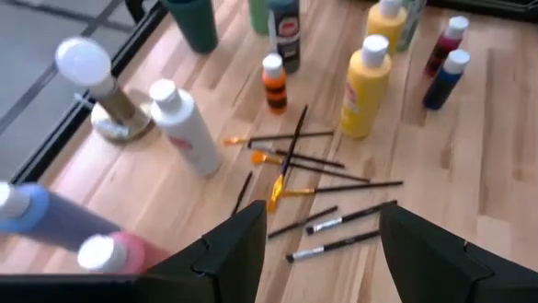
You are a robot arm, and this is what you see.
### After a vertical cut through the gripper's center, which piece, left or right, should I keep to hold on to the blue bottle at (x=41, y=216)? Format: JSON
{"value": "left"}

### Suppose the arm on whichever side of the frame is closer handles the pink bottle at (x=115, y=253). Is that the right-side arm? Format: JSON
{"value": "no"}

